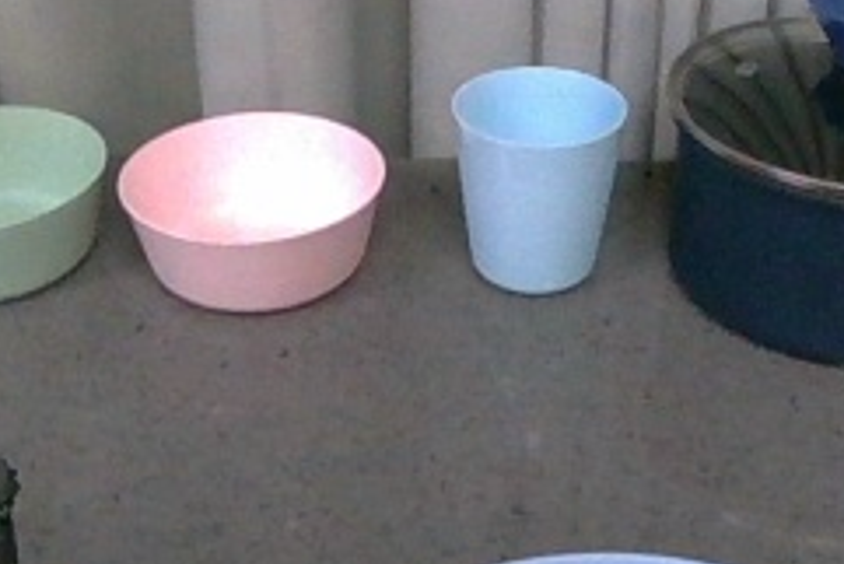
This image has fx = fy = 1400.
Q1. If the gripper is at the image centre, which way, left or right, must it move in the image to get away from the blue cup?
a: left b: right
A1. a

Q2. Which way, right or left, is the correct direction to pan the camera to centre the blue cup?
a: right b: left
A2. a

